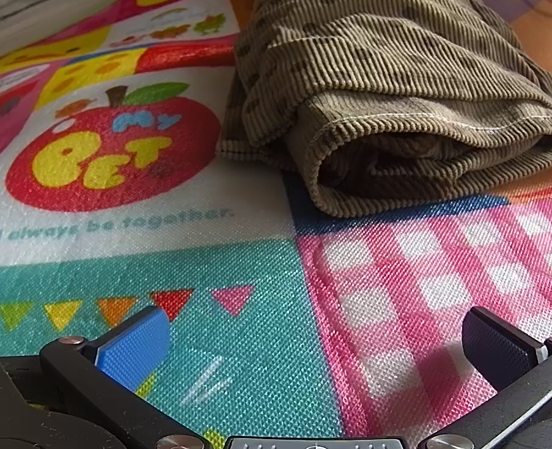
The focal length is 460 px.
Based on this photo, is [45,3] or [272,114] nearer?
[272,114]

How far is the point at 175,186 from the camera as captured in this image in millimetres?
219

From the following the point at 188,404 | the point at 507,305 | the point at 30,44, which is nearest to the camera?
the point at 188,404

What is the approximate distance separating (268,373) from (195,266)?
0.186ft

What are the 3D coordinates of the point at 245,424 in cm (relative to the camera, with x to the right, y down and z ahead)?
(-1.0, 6.0, 12.9)

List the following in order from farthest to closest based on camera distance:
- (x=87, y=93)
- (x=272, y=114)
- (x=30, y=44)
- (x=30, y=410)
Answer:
(x=30, y=44)
(x=87, y=93)
(x=272, y=114)
(x=30, y=410)

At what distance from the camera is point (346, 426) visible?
0.127 m

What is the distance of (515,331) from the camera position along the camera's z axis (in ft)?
0.338

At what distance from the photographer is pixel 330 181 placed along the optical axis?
0.653 feet

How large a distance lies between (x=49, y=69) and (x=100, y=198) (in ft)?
0.928

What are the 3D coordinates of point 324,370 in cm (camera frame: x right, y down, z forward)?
(1.5, 4.7, 14.3)

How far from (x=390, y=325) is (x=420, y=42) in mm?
161

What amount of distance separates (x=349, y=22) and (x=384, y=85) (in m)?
0.062

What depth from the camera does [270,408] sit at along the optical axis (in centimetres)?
13.3

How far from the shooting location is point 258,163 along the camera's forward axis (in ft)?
0.764

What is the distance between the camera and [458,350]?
0.468 ft

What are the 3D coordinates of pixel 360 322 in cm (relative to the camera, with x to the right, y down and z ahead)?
(2.9, 3.5, 15.7)

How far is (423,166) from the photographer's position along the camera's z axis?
0.197 meters

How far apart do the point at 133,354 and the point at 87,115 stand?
211 mm

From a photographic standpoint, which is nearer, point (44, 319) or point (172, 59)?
point (44, 319)

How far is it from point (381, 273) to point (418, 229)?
3.2 cm

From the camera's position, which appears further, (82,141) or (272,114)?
(82,141)

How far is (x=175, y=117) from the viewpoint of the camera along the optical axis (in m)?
0.270
